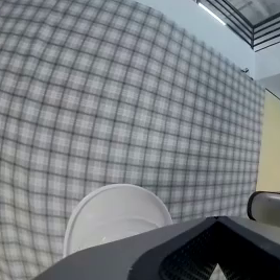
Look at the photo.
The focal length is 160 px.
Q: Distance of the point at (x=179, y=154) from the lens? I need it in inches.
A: 29.5 inches
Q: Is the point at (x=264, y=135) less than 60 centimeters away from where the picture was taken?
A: No
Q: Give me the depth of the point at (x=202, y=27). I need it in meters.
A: 1.616 meters
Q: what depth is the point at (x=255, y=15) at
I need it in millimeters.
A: 2197 millimeters
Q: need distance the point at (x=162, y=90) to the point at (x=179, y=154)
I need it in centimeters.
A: 31.4 centimeters
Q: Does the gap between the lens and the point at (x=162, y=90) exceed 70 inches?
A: No
